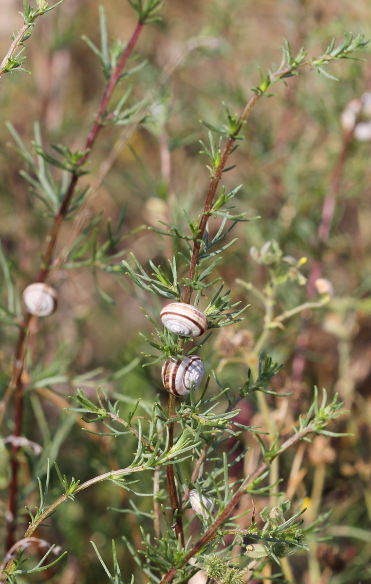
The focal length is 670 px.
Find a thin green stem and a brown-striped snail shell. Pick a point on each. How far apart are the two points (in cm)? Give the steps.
Thin green stem: at (69, 496), depth ≈ 19.4 cm
Brown-striped snail shell: at (184, 319), depth ≈ 18.3 cm
Gap across the image ≈ 6.1 cm
Depth gap = 19.4 - 18.3 = 1.1 cm
Distance = √(gap across the image² + depth gap²) = √(6.1² + 1.1²) = 6.2 cm
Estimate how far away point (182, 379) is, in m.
0.19
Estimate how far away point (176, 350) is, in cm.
19.0
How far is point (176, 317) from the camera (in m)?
0.18
